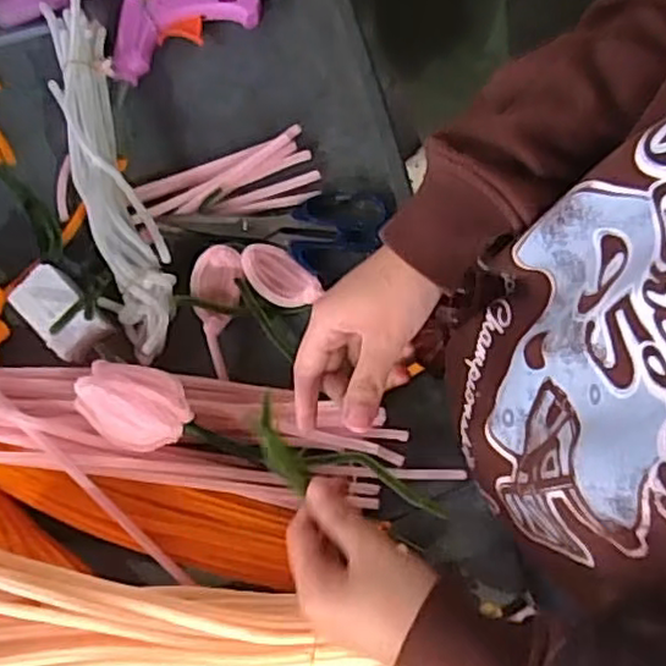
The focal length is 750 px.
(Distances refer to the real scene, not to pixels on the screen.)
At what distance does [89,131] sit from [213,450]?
25.3 centimetres

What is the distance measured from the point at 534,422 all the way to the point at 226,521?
0.233 m

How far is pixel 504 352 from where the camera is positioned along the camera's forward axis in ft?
1.402

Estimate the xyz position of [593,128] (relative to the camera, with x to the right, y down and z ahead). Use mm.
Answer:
(135, -106, 388)

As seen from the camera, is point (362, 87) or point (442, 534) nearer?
point (442, 534)

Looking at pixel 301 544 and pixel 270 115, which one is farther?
pixel 270 115

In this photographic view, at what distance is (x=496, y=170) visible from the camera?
395mm

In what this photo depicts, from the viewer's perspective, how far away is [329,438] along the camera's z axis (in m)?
0.530

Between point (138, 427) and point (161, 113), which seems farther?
point (161, 113)

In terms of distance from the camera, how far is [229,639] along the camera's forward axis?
435 millimetres

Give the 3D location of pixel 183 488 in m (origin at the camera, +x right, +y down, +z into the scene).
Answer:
(-0.102, 0.106, 0.518)

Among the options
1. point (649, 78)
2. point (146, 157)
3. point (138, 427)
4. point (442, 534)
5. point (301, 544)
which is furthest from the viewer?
point (146, 157)

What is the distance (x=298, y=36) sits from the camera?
62.5cm

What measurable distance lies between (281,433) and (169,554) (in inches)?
4.27

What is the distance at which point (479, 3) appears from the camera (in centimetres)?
84.4

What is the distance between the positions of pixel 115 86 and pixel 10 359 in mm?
230

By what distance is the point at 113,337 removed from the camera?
0.561 m

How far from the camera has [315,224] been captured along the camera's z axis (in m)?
0.583

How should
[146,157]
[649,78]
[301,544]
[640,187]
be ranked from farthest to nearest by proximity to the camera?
[146,157]
[301,544]
[649,78]
[640,187]

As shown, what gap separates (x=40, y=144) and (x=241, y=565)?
1.196 ft

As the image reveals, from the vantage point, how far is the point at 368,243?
579mm

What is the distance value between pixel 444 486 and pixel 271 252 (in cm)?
21.5

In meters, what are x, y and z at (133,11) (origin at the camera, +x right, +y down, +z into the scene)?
(-0.158, -0.255, 0.594)
